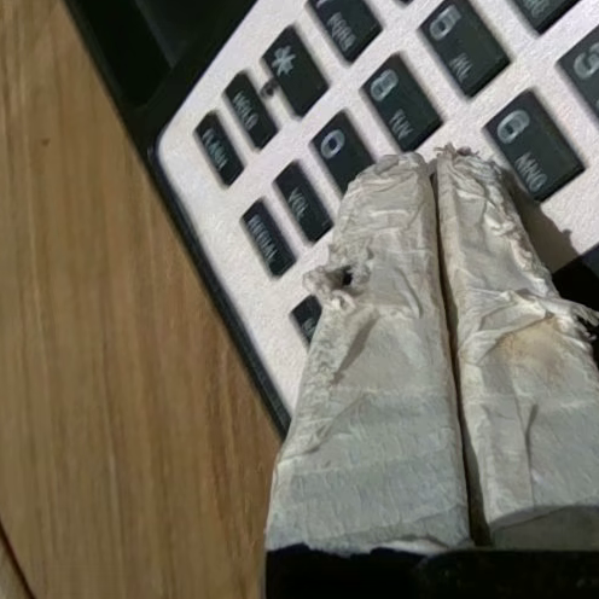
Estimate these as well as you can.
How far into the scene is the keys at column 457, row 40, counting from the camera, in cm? About 13.2 cm
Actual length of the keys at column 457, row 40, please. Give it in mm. About 16 mm
